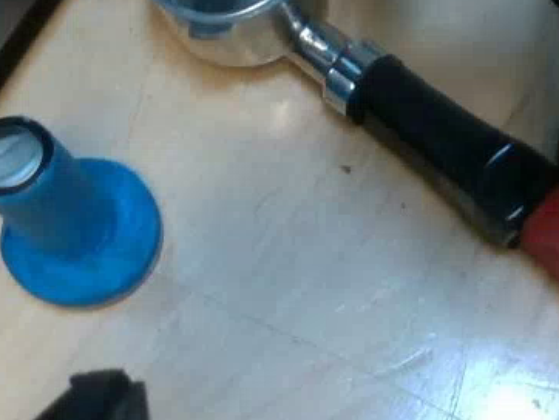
The distance of pixel <338, 159> from the wooden table at <320, 345> is about 65 millimeters.
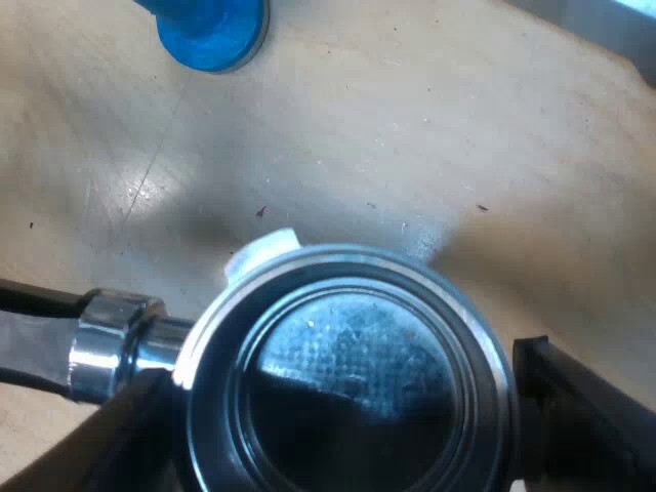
The distance of the worktop at <410, 133> from the blue tamper at <210, 26> is about 95 millimeters.
